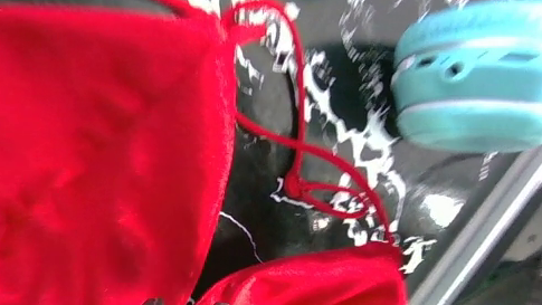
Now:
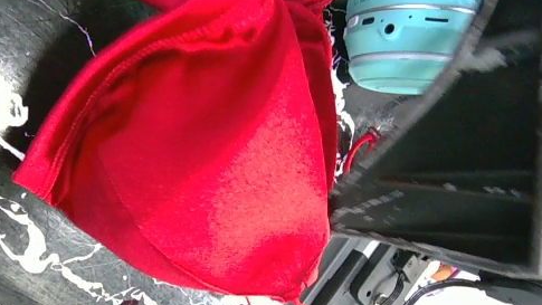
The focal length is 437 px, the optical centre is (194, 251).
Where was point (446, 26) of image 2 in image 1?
[533, 65]
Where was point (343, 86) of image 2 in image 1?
[392, 141]
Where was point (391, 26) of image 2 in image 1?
[457, 66]
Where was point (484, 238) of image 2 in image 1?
moved
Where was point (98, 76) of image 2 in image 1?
moved
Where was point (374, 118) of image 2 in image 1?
[428, 181]
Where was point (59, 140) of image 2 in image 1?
moved
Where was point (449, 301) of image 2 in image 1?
out of view
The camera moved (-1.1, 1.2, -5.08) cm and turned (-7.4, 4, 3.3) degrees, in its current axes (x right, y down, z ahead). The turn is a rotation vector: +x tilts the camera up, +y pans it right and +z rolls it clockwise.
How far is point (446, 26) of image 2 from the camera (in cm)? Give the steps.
Match in image 1: (533, 65)
Lens distortion: small
Without the rotation = (533, 65) rotated by (7.4, -4, -3.3) degrees = (494, -13)
Shift in x = 494 - 446 = 48 px
Pixels from centre = 494 - 194 = 300 px
Depth = (focal length * move right - pixels from centre * move ahead) / shift = (437 * (-1.1) - 300 * (-5.08)) / 48 = (-480.7 - (-1524)) / 48 = 1043.3 / 48 = 21.7 cm
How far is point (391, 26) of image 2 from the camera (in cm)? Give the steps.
Match in image 1: (457, 66)
Lens distortion: small
Without the rotation = (457, 66) rotated by (7.4, -4, -3.3) degrees = (420, -11)
Shift in y = -11 - 26 = -37 px
Pixels from centre = -11 - 251 = -262 px
Depth = (focal length * move down - pixels from centre * move ahead) / shift = (437 * 1.2 - (-262) * (-5.08)) / (-37) = (524.4 - 1330.96) / (-37) = -806.56 / (-37) = 21.8 cm
